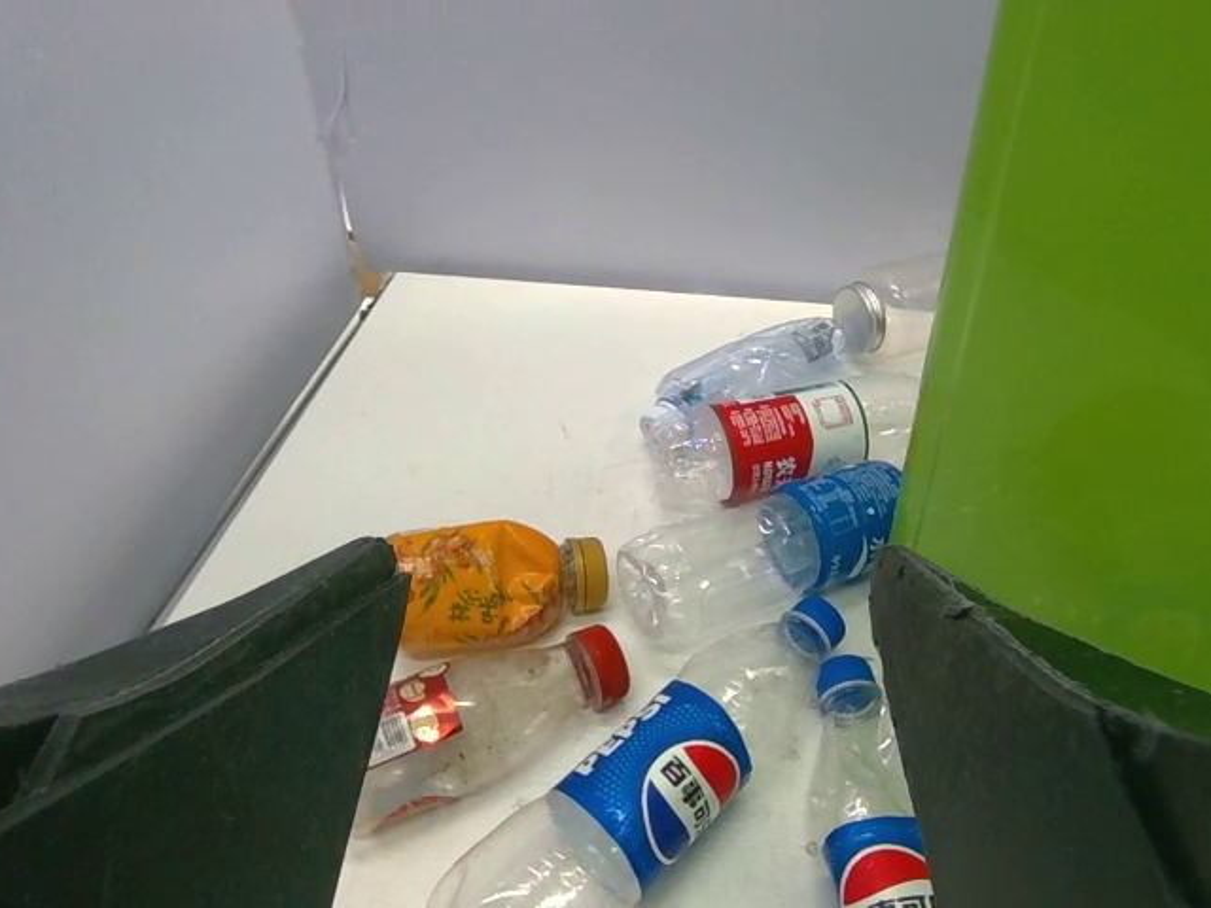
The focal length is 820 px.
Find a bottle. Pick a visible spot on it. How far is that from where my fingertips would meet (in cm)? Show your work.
Where the fingertips would meet: pixel (631, 557), depth ≈ 14.9 cm
Bottle: pixel (578, 852), depth ≈ 32.9 cm
Forward = object depth - fingertip depth = 32.9 - 14.9 = 18.0 cm
Right of the fingertips ≈ -2.8 cm
Down from the fingertips ≈ 14.0 cm
Distance = √(forward² + right² + down²) = √(18.0² + (-2.8)² + 14.0²) = 23.0 cm
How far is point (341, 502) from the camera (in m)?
0.532
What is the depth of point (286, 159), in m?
0.611
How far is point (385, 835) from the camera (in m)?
0.377
